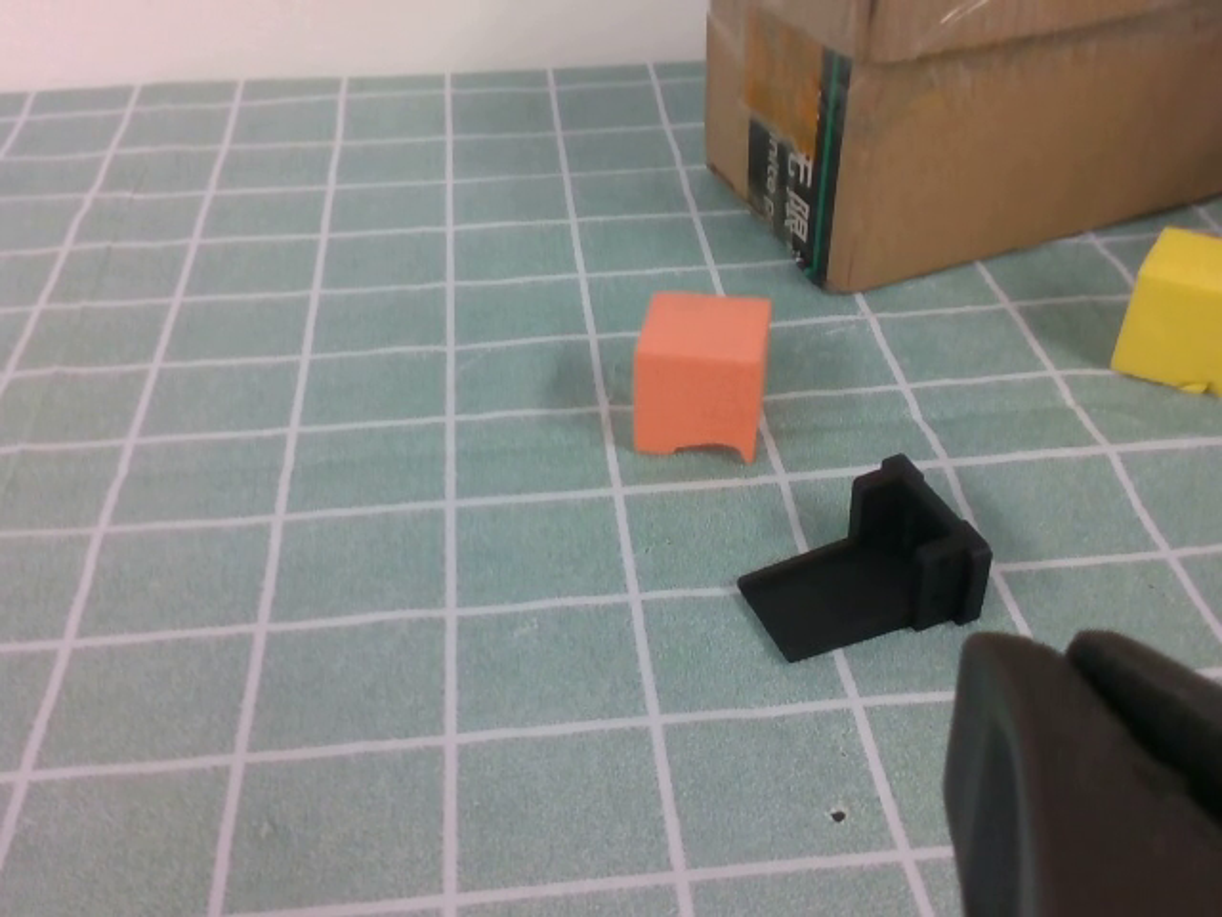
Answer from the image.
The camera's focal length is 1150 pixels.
[request] Is the orange block at (x=699, y=375)'s width under 50 millimetres? Reply YES or NO.
[reply] YES
[request] How far is the bracket at (x=871, y=566) from the orange block at (x=699, y=375), in mm? Just the number.
[reply] 71
